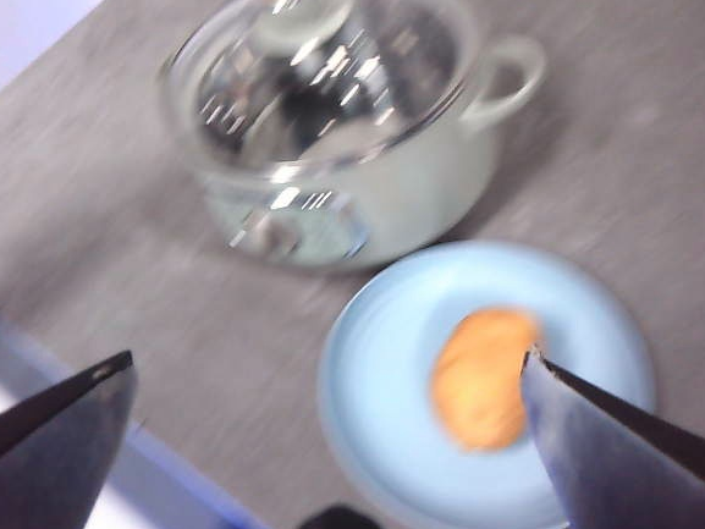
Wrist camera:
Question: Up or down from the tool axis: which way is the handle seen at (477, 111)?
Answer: In the gripper's own frame, pointing straight at the handle seen at (477, 111) requires the gripper to move up.

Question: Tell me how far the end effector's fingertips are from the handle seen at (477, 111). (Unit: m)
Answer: The distance separating the handle seen at (477, 111) from the fingertips is 0.267 meters.

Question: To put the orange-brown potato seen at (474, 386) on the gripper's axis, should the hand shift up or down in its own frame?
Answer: In the end effector's frame, pointing straight at the orange-brown potato seen at (474, 386) requires the gripper to move down.

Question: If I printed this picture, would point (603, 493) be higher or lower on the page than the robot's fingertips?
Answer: Point (603, 493) is lower in the picture.

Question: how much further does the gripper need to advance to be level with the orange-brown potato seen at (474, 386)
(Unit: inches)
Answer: The forward offset of the orange-brown potato seen at (474, 386) from the gripper's fingertips along the tool axis is 6.0 inches.

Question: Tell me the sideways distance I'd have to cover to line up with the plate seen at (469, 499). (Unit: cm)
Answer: The lateral shift required before the jaws line up with the plate seen at (469, 499) is 8.4 centimeters right.

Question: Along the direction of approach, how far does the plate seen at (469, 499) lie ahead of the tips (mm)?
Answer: The gripper's remaining advance to be level with the plate seen at (469, 499) is 144 millimeters.

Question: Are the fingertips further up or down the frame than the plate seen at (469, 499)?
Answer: The fingertips are further up in the frame.

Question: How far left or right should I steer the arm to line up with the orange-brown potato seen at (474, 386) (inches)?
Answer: The left-right offset of the orange-brown potato seen at (474, 386) with respect to the end effector is 3.3 inches right.

